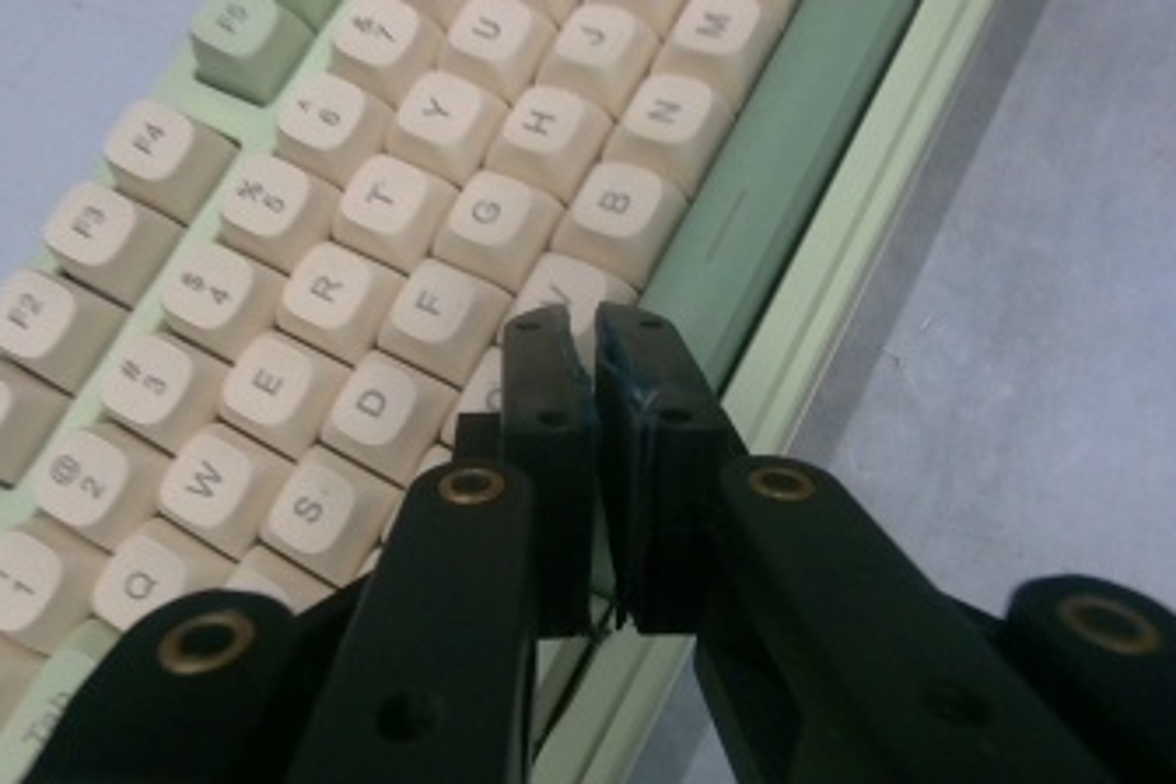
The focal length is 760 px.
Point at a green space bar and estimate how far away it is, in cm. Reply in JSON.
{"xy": [719, 271], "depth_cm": 11.7}
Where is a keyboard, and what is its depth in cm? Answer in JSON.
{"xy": [397, 169], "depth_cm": 13.2}
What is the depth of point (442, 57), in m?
0.139
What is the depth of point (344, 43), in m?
0.139
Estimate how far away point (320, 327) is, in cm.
12.7
